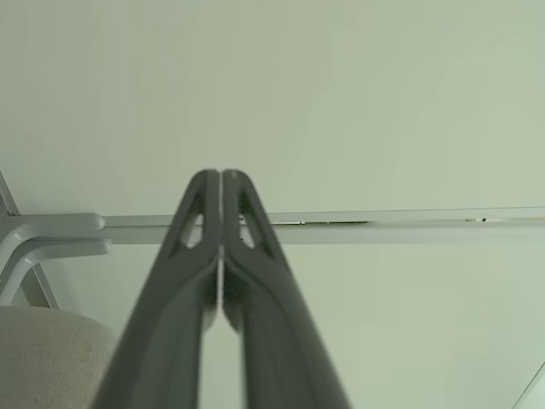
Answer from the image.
From where this photo was taken, how far away is the surface at column 361, row 62 in cm? No need to be exact. 68 centimetres.
Could you tell me how far apart the surface at column 199, row 105 and the surface at column 380, row 389 really are in cm? No need to be exact. 86 centimetres.
Is the surface at column 371, row 340 farther from the camera than the surface at column 199, row 105, or is it the other way around? The surface at column 371, row 340.
is the surface at column 380, row 389 further away than 200 centimetres from cam No.
What is the distance between the surface at column 343, row 45 and the surface at column 295, row 63, measured point to point in cm? No need to be exact. 7 centimetres.
Compute the depth of the surface at column 343, row 45 in camera coordinates. I need it in cm. No need to be exact. 66 centimetres.
